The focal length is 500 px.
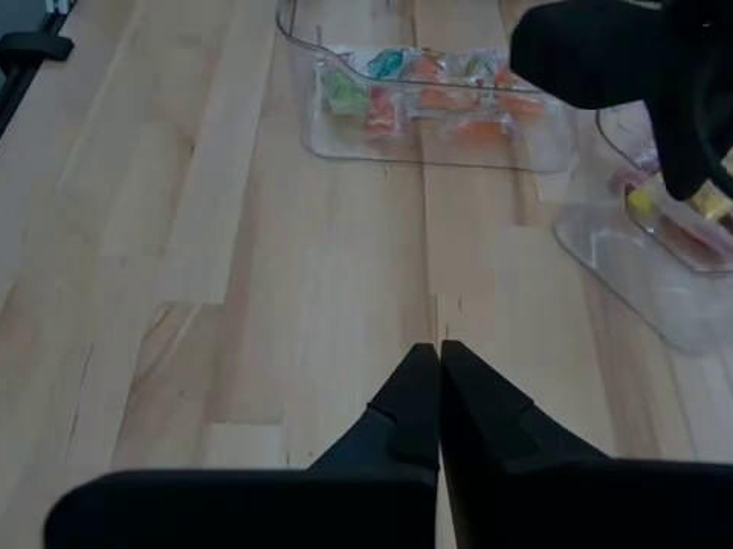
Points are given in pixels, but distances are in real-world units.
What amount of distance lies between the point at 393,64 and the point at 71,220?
30.6cm

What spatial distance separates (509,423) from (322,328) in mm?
263

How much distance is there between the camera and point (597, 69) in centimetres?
17.6

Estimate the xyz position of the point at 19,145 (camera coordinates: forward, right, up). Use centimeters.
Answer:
(38.8, -27.1, 10.1)

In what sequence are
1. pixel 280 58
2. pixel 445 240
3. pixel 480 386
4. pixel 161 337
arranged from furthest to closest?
1. pixel 280 58
2. pixel 445 240
3. pixel 161 337
4. pixel 480 386

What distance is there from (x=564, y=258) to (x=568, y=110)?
170 mm

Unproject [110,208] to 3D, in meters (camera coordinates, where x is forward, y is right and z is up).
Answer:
(0.364, -0.187, 0.048)

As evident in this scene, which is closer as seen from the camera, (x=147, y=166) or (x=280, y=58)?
(x=147, y=166)

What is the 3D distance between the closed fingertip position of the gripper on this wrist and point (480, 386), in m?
0.030

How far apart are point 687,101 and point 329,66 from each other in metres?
0.333

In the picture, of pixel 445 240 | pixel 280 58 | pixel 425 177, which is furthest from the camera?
pixel 280 58

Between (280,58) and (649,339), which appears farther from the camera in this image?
(280,58)

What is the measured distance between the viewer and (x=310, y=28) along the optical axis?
1.611ft

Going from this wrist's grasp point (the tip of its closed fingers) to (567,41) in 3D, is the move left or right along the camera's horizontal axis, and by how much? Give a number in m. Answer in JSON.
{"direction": "right", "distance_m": 0.062}

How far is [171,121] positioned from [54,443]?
26.0cm

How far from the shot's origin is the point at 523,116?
44.6 centimetres

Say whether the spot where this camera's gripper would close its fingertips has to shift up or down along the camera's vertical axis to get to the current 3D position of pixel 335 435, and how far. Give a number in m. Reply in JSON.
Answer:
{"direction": "down", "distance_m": 0.076}

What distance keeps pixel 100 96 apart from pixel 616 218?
1.445 ft

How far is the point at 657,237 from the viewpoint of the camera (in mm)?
386

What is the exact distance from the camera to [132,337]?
314mm

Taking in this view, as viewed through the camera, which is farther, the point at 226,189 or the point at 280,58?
the point at 280,58

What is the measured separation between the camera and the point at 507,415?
2.74 inches

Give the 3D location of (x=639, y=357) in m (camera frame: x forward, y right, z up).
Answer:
(0.330, 0.185, -0.057)

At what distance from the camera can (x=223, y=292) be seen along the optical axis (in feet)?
1.097

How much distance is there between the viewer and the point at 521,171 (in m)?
0.411

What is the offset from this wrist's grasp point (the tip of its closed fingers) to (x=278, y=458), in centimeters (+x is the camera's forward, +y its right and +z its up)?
(17.4, -6.3, -8.6)

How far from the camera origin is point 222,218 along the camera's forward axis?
365mm
